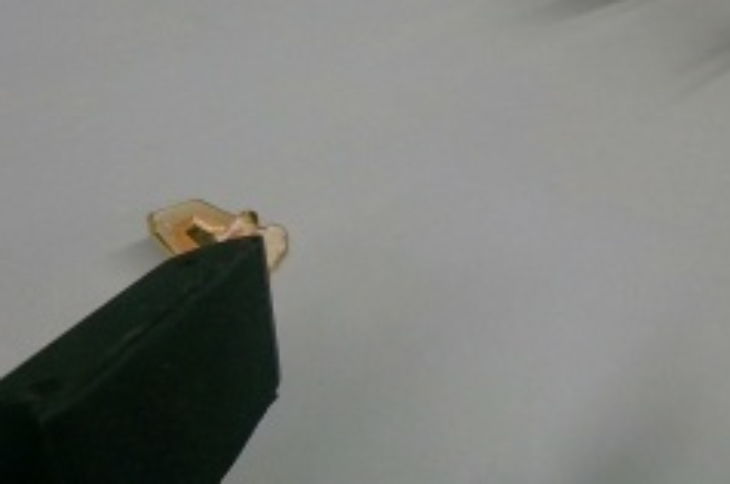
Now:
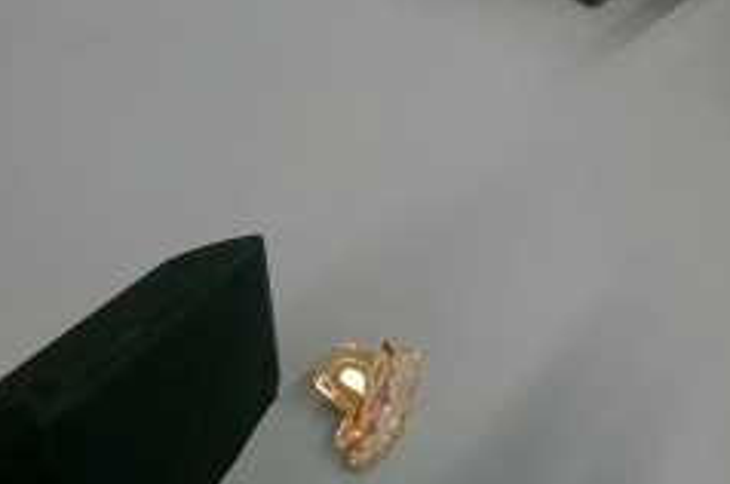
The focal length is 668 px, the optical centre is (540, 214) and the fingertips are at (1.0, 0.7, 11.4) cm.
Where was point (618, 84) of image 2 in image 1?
[565, 46]
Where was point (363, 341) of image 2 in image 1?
[221, 203]
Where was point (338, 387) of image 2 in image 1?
[180, 239]
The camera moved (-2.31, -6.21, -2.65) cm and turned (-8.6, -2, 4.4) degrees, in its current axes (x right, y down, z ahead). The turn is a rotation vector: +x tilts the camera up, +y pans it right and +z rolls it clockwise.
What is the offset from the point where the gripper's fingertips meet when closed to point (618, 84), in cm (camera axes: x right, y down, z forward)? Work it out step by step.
In image 1: (565, 46)
Lens distortion: small
Corrected for the turn = (565, 46) rotated by (8.6, 2, -4.4) degrees = (573, -68)
Shift in y = -68 − 84 = -152 px
Pixels from centre = -68 − 214 = -282 px
Depth = (focal length × move down − pixels from centre × move ahead) / shift = (668 × (-6.21) − (-282) × (-2.65)) / (-152) = (-4148.28 − 747.3) / (-152) = -4895.58 / (-152) = 32.2 cm
Right of the camera = (x − centre x) × depth / focal length = (618 − 540) × 32.2 / 668 = 3.8 cm
Down from the camera = (y − centre y) × depth / focal length = (84 − 214) × 32.2 / 668 = -6.3 cm
Offset = (right, down, depth) − fingertips = (3.8, -6.3, 32.2) − (1.0, 0.7, 11.4) = (2.8, -7.0, 20.8) cm
If I closed now, would that point be between the fingertips? no
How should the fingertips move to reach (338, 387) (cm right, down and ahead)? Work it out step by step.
In image 1: (180, 239)
Lens distortion: small
Corrected for the turn = (180, 239) rotated by (8.6, 2, -4.4) degrees = (208, 165)
Shift in y = 165 − 387 = -222 px
Pixels from centre = 165 − 214 = -49 px
Depth = (focal length × move down − pixels from centre × move ahead) / shift = (668 × (-6.21) − (-49) × (-2.65)) / (-222) = (-4148.28 − 129.85) / (-222) = -4278.13 / (-222) = 19.3 cm
Right of the camera = (x − centre x) × depth / focal length = (338 − 540) × 19.3 / 668 = -5.8 cm
Down from the camera = (y − centre y) × depth / focal length = (387 − 214) × 19.3 / 668 = 5.0 cm
Offset = (right, down, depth) − fingertips = (-5.8, 5.0, 19.3) − (1.0, 0.7, 11.4) = (-6.8, 4.3, 7.9) cm
If I closed now, would that point be between the fingertips? no
